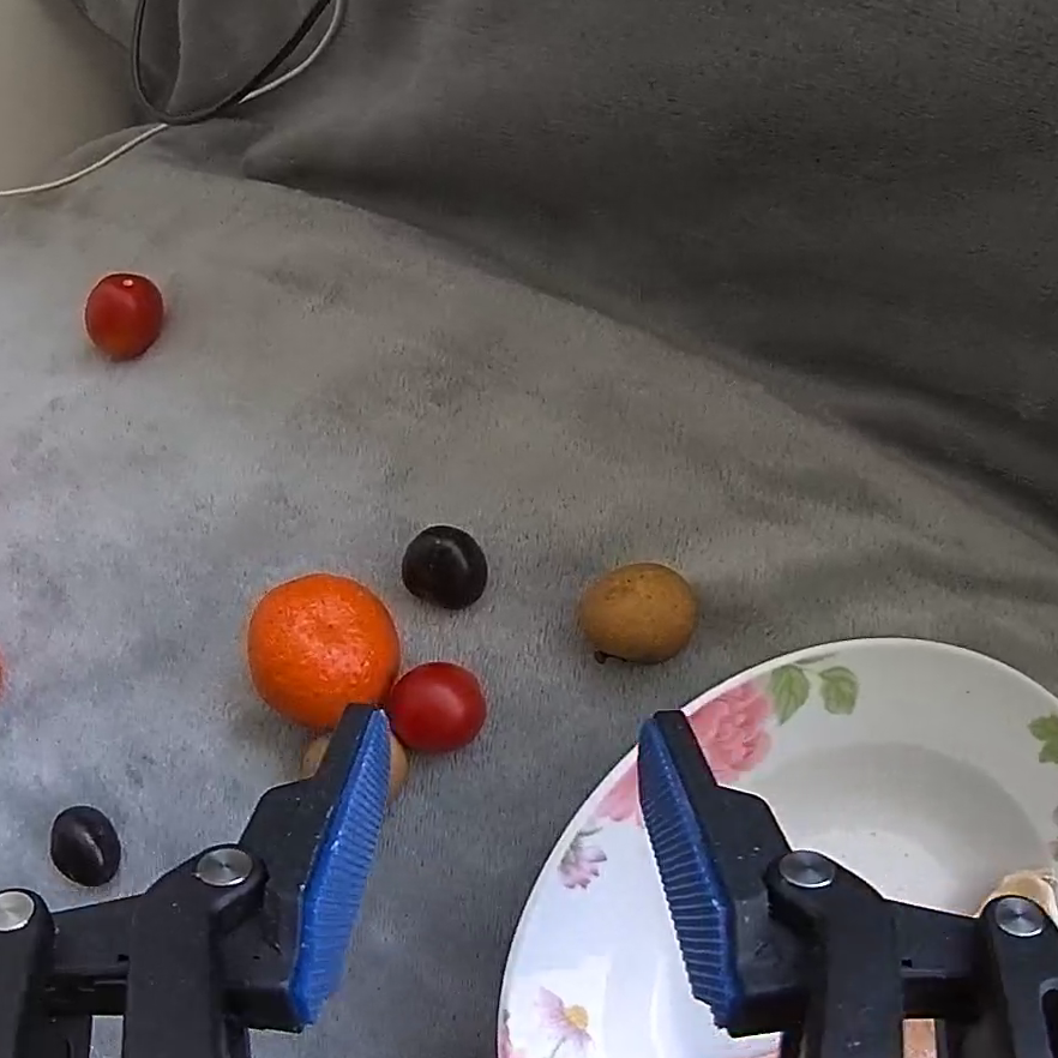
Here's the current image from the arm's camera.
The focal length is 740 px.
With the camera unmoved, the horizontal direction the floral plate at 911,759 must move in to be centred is left.
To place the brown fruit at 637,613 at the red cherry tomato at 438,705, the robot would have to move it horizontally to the left in the image.
